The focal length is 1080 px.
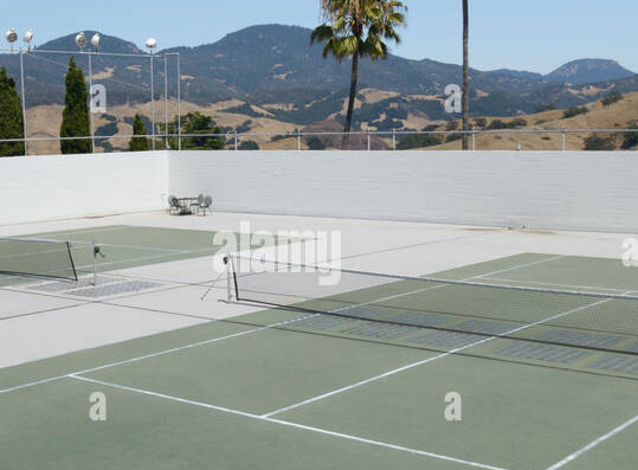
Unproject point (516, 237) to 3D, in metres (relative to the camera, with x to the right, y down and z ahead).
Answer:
(6.06, 0.10, 33.52)

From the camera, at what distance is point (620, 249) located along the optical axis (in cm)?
3057

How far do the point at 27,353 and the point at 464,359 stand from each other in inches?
277

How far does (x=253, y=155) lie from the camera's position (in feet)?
136

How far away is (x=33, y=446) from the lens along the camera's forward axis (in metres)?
12.4

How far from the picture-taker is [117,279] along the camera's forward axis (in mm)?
25164

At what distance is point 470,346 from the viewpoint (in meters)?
17.8

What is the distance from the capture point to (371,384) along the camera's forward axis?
49.9 feet

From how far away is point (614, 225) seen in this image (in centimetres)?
3398

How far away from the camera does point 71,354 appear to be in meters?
17.3

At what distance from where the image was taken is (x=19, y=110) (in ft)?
154

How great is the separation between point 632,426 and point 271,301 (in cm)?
1057

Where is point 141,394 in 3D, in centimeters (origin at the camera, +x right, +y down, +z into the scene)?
(-245, 221, 1470)

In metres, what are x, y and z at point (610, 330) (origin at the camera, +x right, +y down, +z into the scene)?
(5.04, 1.68, 18.88)
